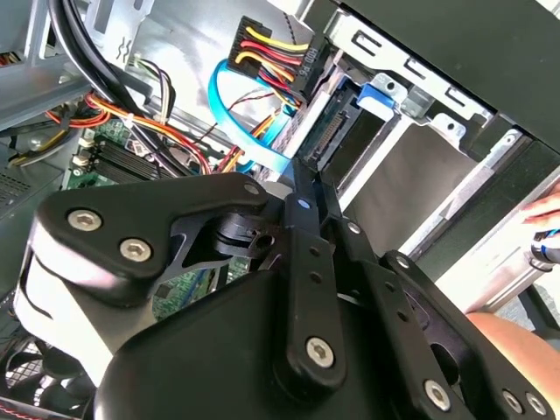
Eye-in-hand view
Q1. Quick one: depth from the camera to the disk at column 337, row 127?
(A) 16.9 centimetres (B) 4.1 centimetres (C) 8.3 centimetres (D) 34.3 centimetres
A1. A

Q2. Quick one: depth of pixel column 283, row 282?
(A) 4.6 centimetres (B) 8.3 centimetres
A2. B

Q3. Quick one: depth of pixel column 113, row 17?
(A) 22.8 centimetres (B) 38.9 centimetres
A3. A

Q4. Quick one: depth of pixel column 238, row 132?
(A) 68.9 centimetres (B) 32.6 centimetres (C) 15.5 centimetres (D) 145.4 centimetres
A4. C

